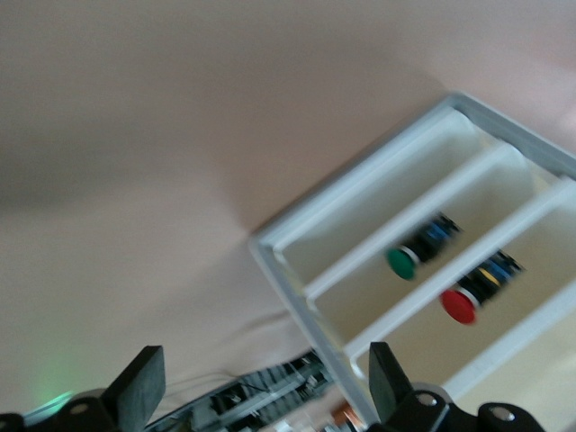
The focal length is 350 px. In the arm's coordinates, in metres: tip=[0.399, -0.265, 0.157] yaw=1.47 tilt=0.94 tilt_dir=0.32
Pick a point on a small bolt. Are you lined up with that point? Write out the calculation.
Small bolt: pixel (500, 413)
Where the gripper would land if lowered vertically: (160, 148)
Error right in the picture ≈ 0.042 m
Error up in the picture ≈ 0.059 m, ignoring height (the point only appears below the landing spot because of the viewpoint)
Picture right, in the arm's axes = (cos(yaw), sin(yaw)) = (cos(1.47), sin(1.47)) = (0.101, 0.995)
Picture up, in the arm's axes = (-sin(yaw), cos(yaw)) = (-0.995, 0.101)
Move = error right × picture right + error up × picture up = 0.042 × (0.101, 0.995) + 0.059 × (-0.995, 0.101) = (-0.054, 0.048) m
Goal = tip + move = (0.399, -0.265) + (-0.054, 0.048) = (0.345, -0.217) m
Length of the move = √((-0.054)² + 0.048²) = 0.072 m
Lined up (within 0.02 m)? 0.072 ≥ 0.02, so no
